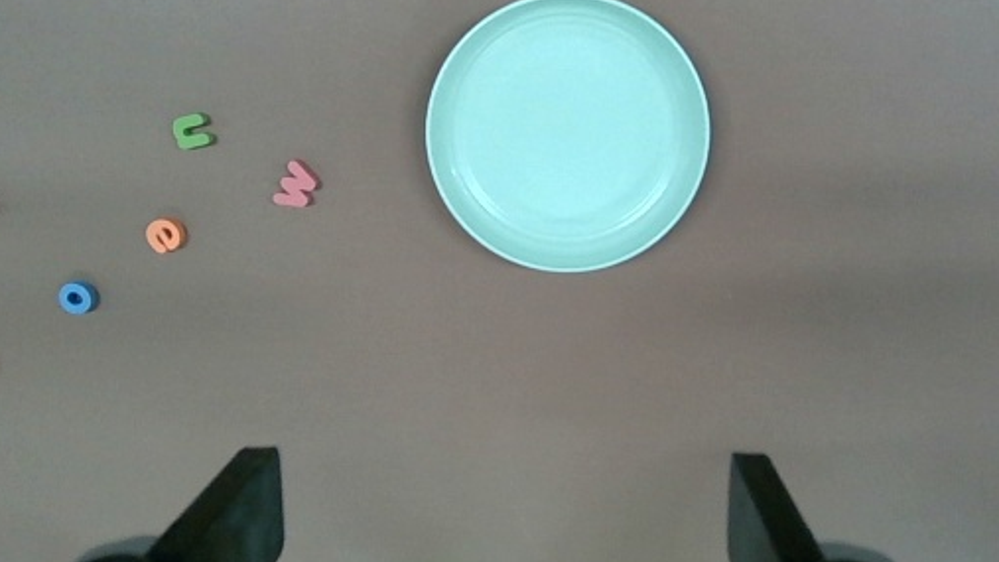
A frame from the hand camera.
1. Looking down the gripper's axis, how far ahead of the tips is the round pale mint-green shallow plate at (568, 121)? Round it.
~16 in.
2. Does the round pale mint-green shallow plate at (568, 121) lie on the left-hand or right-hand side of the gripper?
Right.
